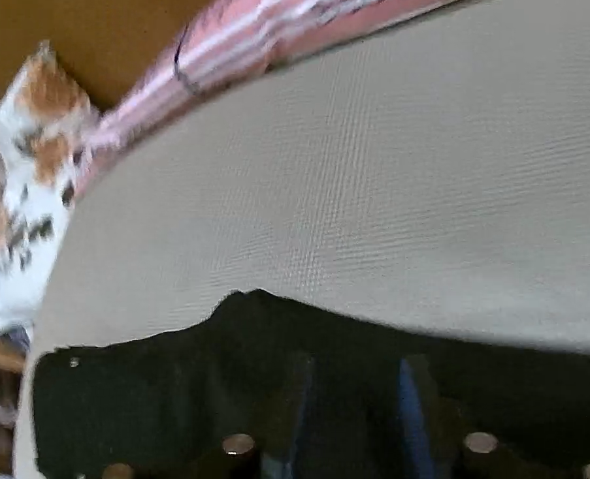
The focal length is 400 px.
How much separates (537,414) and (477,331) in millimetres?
51

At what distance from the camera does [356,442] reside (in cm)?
16.8

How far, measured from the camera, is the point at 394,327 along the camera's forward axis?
196 millimetres

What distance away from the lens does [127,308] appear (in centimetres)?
38.3

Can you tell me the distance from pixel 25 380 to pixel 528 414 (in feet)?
2.357

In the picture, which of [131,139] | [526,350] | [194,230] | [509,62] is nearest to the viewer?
[526,350]

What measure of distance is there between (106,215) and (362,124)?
16.25 inches

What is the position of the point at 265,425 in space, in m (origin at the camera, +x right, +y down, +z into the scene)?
(-0.008, 0.045, 0.091)

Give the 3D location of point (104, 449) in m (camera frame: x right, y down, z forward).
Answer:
(-0.164, 0.167, 0.272)

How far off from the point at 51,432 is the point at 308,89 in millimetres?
410

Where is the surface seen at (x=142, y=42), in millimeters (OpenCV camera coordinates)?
(-284, -353, 627)

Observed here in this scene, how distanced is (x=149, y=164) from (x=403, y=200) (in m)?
0.385

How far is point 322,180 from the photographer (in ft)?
0.926

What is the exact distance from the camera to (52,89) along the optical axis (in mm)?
696

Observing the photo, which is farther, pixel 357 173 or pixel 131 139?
pixel 131 139

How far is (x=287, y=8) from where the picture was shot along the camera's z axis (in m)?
0.332

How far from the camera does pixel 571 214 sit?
16.4 cm

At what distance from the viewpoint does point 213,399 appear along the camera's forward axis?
8.68 inches

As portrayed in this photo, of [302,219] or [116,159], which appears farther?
[116,159]

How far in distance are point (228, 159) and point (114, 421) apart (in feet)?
0.825

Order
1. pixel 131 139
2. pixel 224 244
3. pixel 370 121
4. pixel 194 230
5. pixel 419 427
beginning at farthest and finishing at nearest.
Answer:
pixel 131 139
pixel 194 230
pixel 224 244
pixel 370 121
pixel 419 427

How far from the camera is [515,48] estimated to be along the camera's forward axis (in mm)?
228

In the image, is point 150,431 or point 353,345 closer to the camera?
point 353,345
